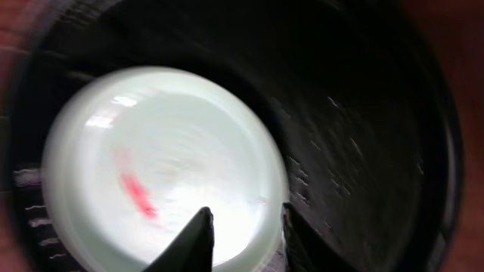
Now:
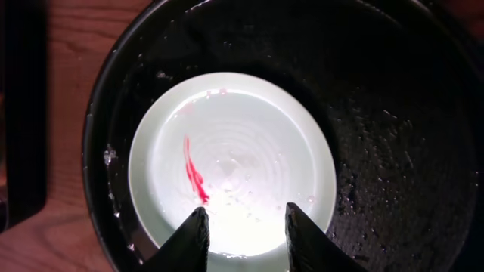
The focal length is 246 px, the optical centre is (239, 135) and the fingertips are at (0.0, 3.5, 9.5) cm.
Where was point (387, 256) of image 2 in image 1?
[341, 248]
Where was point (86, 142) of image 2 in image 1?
out of view
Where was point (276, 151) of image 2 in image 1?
[222, 153]
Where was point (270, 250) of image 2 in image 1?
[234, 257]
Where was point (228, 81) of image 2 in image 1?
[162, 80]
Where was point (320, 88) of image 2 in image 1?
[264, 82]
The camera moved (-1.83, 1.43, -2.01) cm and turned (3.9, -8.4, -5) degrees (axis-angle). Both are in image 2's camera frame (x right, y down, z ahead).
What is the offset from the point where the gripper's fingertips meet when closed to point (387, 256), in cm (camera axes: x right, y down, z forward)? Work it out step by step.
Same point in image 1: (341, 248)
Lens distortion: small
With the camera's turn undone = (341, 248) rotated by (-3.9, 8.4, 5) degrees = (379, 290)
Disparity in y = 290 - 256 = 34 px
Pixels from centre = 290 - 135 = 155 px
Depth = (focal length × move down - pixels from centre × move ahead) / disparity = (246 × 1.43 - 155 × (-2.01)) / 34 = (351.78 - (-311.55)) / 34 = 663.33 / 34 = 19.5 cm
Right of the camera ≈ 11.9 cm
Down from the camera ≈ 9.8 cm
Offset = (right, down, depth) - fingertips = (11.9, 9.8, 19.5) - (0.0, 3.5, 9.5) = (11.9, 6.3, 10.0) cm
Would the fingertips close on that exact spot? no
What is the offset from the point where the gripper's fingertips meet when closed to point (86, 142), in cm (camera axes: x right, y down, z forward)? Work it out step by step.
Same point in image 1: out of view, so can't triangulate
Depth by eye ≈ 24.7 cm
Right of the camera = (x - centre x) × depth / focal length = (86 - 239) × 24.7 / 246 = -15.4 cm
Down from the camera = (y - centre y) × depth / focal length = (142 - 135) × 24.7 / 246 = 0.7 cm
Offset = (right, down, depth) - fingertips = (-15.4, 0.7, 24.7) - (0.0, 3.5, 9.5) = (-15.4, -2.8, 15.2) cm
Would the fingertips close on that exact spot? no
